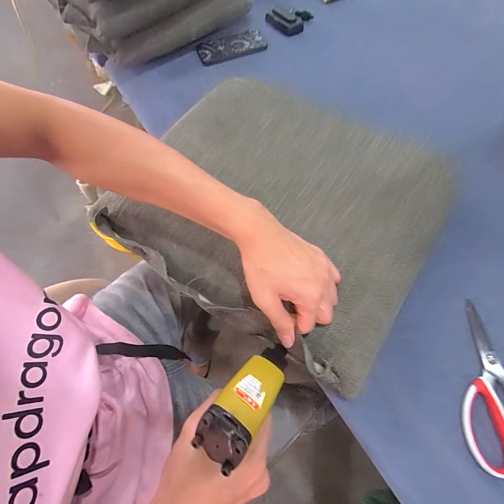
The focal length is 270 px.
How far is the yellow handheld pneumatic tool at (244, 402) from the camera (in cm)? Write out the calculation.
Edges: (278, 344), (212, 460)
True size parallel to the image plane ≈ 12.5 cm
Size in the image = sqrt((278 - 212)^2 + (460 - 344)^2) = 133 px
Depth = focal length * true size / size in the image = 270 * 12.5 / 133 = 25.4 cm
